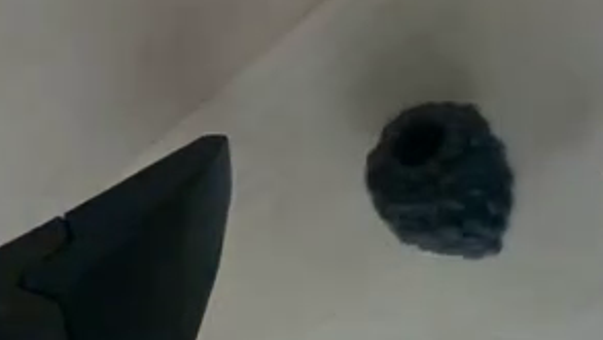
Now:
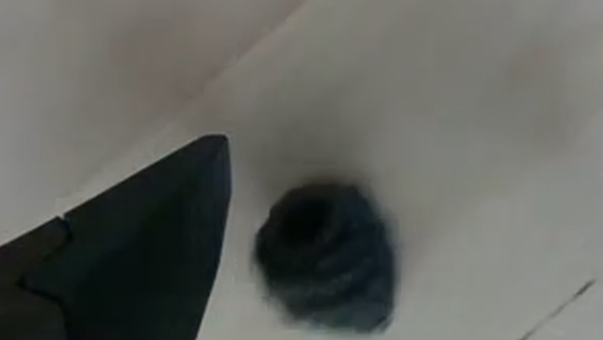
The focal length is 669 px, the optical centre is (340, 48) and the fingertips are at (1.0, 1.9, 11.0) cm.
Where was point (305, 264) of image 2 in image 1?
[420, 184]
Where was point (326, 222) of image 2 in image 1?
[442, 142]
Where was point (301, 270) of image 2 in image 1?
[415, 190]
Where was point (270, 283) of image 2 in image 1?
[381, 204]
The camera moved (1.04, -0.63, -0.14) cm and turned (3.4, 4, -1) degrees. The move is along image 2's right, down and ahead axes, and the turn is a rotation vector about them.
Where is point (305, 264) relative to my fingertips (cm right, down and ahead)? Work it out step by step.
Same point in image 1: (420, 184)
Lens distortion: small
With the camera's turn undone = (420, 184) rotated by (-3.4, -4, 1) degrees = (371, 226)
Disparity in x = 371 - 305 = 66 px
Pixels from centre = 371 - 340 = 31 px
Depth = (focal length · move right - pixels from centre · move ahead) / disparity = (669 · 1.04 - 31 · (-0.14)) / 66 = (695.76 - (-4.34)) / 66 = 700.1 / 66 = 10.6 cm
Right of the camera = (x - centre x) · depth / focal length = (305 - 340) · 10.6 / 669 = -0.6 cm
Down from the camera = (y - centre y) · depth / focal length = (264 - 48) · 10.6 / 669 = 3.4 cm
Offset = (right, down, depth) - fingertips = (-0.6, 3.4, 10.6) - (1.0, 1.9, 11.0) = (-1.6, 1.5, -0.4) cm
Between the fingers? maybe
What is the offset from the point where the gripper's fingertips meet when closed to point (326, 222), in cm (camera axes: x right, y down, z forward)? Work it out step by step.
Same point in image 1: (442, 142)
Lens distortion: small
With the camera's turn undone = (442, 142) rotated by (-3.4, -4, 1) degrees = (393, 183)
Disparity in x = 393 - 326 = 67 px
Pixels from centre = 393 - 340 = 53 px
Depth = (focal length · move right - pixels from centre · move ahead) / disparity = (669 · 1.04 - 53 · (-0.14)) / 67 = (695.76 - (-7.42)) / 67 = 703.18 / 67 = 10.5 cm
Right of the camera = (x - centre x) · depth / focal length = (326 - 340) · 10.5 / 669 = -0.2 cm
Down from the camera = (y - centre y) · depth / focal length = (222 - 48) · 10.5 / 669 = 2.7 cm
Offset = (right, down, depth) - fingertips = (-0.2, 2.7, 10.5) - (1.0, 1.9, 11.0) = (-1.2, 0.8, -0.5) cm
Between the fingers? yes
